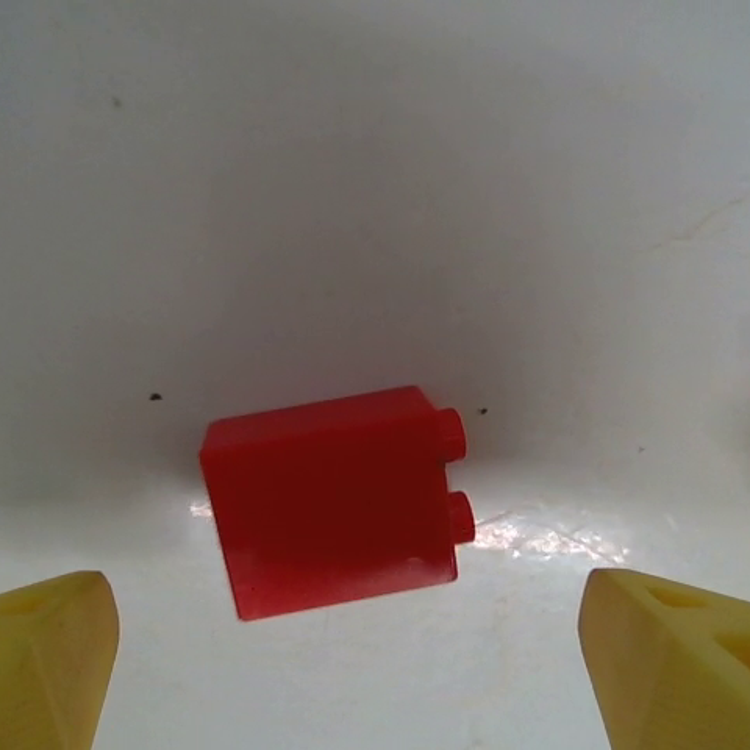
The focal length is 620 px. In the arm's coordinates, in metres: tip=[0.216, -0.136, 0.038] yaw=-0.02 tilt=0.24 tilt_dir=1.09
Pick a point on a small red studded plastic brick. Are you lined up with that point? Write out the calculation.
Small red studded plastic brick: pixel (333, 507)
Going straight down, the gripper lands at: (341, 574)
Offset right in the image ≈ -0.001 m
Offset up in the image ≈ 0.012 m
Image right, in the arm's axes = (cos(yaw), sin(yaw)) = (cos(-0.02), sin(-0.02)) = (1.000, -0.020)
Image up, in the arm's axes = (-sin(yaw), cos(yaw)) = (0.020, 1.000)
Move = offset right × image right + offset up × image up = -0.001 × (1.000, -0.020) + 0.012 × (0.020, 1.000) = (-0.001, 0.012) m
Goal = tip + move = (0.216, -0.136) + (-0.001, 0.012) = (0.215, -0.124) m
Distance to move = √((-0.001)² + 0.012²) = 0.012 m
Lined up (within 0.02 m)? 0.012 < 0.02, so yes
